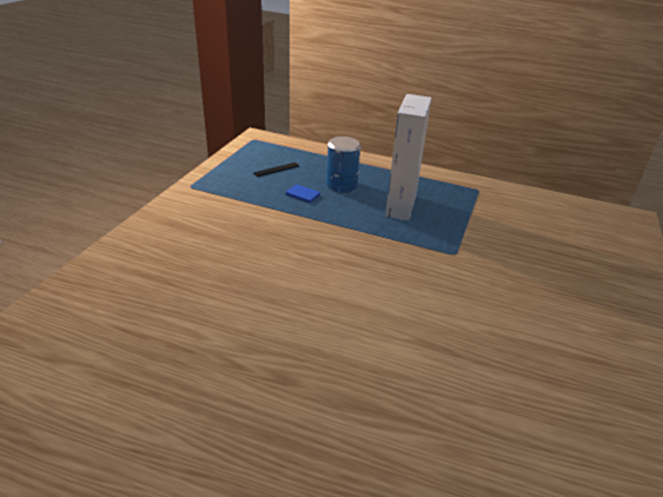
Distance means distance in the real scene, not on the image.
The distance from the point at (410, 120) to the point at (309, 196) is 11.6 inches.
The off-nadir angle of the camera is 55°.
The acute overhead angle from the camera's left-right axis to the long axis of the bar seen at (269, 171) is 35°.
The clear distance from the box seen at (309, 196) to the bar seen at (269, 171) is 3.4 inches.
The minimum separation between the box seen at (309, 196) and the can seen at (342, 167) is 1.3 inches.
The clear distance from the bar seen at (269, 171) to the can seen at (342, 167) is 4.0 inches.
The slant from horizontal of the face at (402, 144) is 90°.
